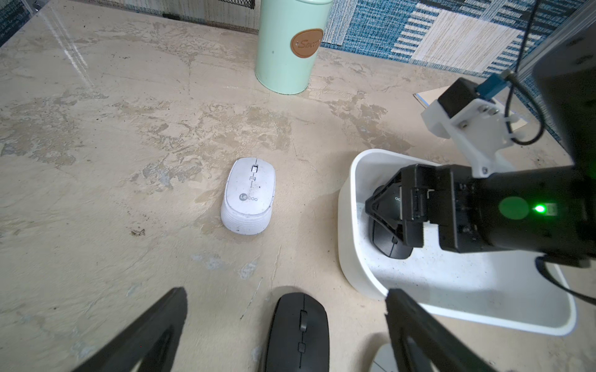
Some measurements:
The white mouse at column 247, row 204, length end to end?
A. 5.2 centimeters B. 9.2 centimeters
B

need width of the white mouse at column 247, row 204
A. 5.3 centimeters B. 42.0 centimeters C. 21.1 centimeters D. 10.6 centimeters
A

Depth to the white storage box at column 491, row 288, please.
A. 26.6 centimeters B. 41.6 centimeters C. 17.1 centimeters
A

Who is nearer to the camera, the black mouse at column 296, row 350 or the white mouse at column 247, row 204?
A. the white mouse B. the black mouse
B

